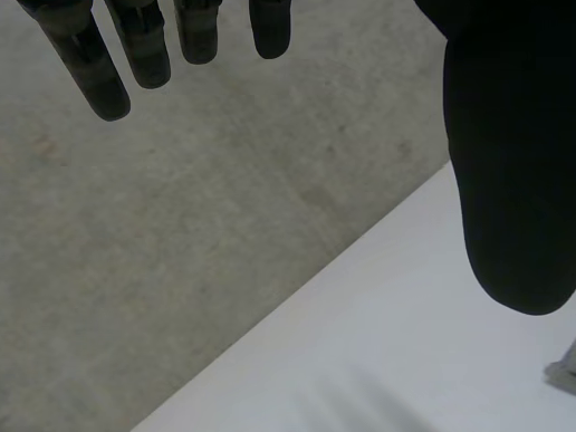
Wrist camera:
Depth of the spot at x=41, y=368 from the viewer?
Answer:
63.3 cm
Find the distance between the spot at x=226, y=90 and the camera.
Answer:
69.0 cm
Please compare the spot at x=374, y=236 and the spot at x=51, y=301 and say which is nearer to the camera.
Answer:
the spot at x=51, y=301
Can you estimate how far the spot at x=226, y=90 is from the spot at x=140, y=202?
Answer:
21.9 cm
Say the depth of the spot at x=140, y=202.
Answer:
66.2 cm
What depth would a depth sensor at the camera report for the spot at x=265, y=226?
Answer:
71.5 cm
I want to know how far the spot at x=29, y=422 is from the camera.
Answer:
63.2 cm
